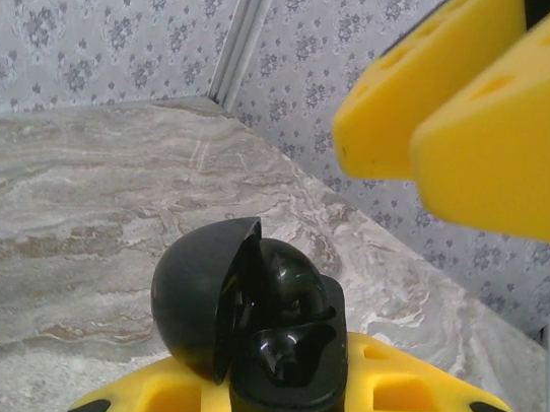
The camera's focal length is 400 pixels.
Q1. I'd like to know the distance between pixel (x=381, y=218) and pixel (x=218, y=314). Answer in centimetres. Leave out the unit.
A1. 70.3

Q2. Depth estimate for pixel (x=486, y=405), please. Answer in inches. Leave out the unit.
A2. 2.3

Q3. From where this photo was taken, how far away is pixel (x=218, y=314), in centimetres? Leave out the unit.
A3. 6.2

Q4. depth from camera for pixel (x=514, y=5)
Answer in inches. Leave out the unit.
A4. 3.8

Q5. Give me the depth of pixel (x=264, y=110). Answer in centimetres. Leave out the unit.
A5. 81.2

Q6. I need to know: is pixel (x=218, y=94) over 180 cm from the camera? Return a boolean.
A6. False

